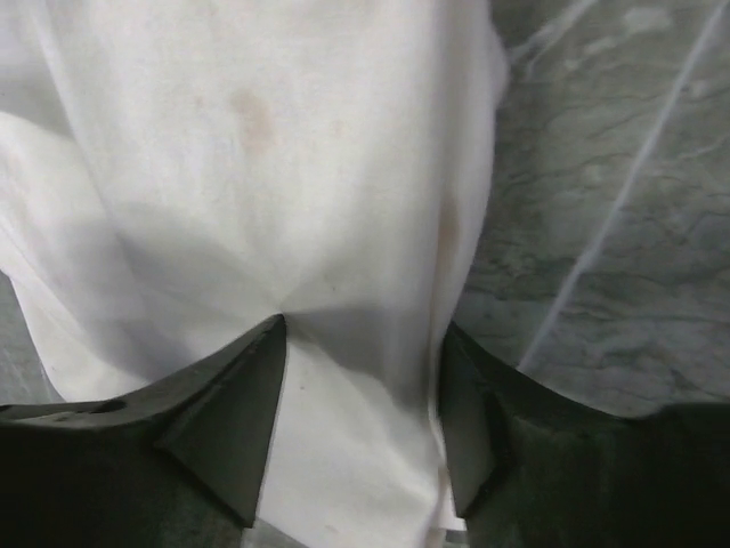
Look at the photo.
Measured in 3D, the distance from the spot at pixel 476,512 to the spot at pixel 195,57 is 14.2 cm.
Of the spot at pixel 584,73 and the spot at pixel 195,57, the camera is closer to the spot at pixel 584,73.
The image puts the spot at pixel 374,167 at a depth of 12.1 cm.
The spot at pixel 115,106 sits 15.7 cm from the camera.
